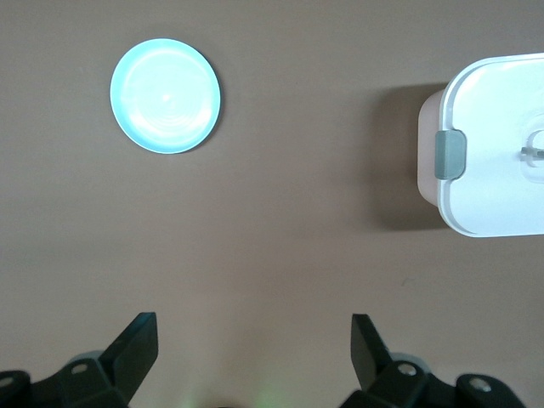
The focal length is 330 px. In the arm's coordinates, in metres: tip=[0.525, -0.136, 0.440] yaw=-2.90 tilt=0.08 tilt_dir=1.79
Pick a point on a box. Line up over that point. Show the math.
Box: pixel (493, 144)
Where the gripper would land: (269, 201)
Offset right in the picture ≈ 0.301 m
Offset up in the picture ≈ 0.092 m
Picture right, in the arm's axes = (cos(yaw), sin(yaw)) = (cos(-2.90), sin(-2.90)) = (-0.971, -0.239)
Picture up, in the arm's axes = (-sin(yaw), cos(yaw)) = (0.239, -0.971)
Move = offset right × picture right + offset up × picture up = 0.301 × (-0.971, -0.239) + 0.092 × (0.239, -0.971) = (-0.270, -0.161) m
New position = tip + move = (0.525, -0.136) + (-0.270, -0.161) = (0.255, -0.297) m
Length of the move = √((-0.270)² + (-0.161)²) = 0.314 m
Lined up already (within 0.02 m)? 0.314 ≥ 0.02, so no
